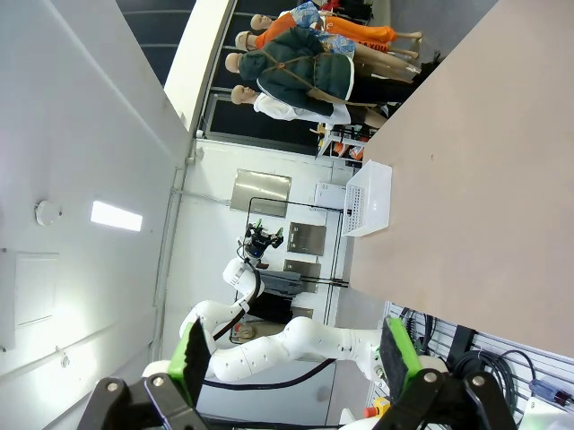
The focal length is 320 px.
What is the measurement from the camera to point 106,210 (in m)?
2.32

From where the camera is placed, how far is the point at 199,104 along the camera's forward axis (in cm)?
420.7

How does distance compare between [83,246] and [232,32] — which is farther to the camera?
[232,32]

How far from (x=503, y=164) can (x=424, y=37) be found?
2.87 metres

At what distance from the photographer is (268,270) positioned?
13.354ft

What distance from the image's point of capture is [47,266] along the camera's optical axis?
1.60m

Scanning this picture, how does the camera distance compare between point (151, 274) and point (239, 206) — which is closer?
point (151, 274)

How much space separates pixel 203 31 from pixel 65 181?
11.748 ft

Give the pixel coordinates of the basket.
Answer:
(367, 196)

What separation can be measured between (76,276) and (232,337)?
233.8 centimetres

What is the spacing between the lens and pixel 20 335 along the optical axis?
1.31m

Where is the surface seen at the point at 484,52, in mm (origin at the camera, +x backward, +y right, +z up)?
(-483, 378, 339)

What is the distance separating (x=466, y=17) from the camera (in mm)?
1799

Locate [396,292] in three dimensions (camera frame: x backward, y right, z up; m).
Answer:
(-0.807, 0.281, -0.169)

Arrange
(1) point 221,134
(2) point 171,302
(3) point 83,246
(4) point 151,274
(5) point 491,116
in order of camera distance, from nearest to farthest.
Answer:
(5) point 491,116 → (3) point 83,246 → (4) point 151,274 → (2) point 171,302 → (1) point 221,134

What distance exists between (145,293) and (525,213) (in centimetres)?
360.7

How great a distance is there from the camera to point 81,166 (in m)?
1.87

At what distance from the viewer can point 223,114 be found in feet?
14.52
